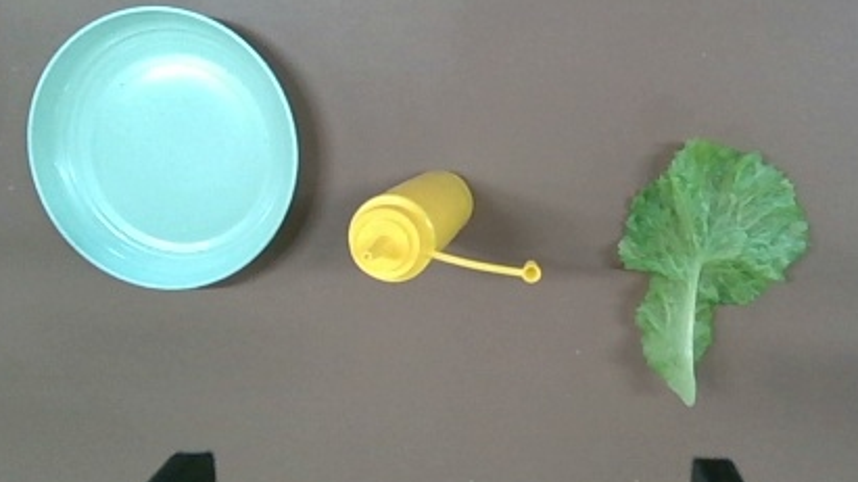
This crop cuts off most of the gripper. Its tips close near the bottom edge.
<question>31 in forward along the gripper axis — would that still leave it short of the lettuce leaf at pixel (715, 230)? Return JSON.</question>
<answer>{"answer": false}</answer>
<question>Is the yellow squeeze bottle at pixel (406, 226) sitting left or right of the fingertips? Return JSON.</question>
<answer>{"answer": "left"}</answer>
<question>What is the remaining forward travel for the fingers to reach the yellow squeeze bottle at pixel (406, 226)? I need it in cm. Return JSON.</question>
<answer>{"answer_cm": 26.1}</answer>
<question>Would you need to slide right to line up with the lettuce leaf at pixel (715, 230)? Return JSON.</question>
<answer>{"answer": true}</answer>
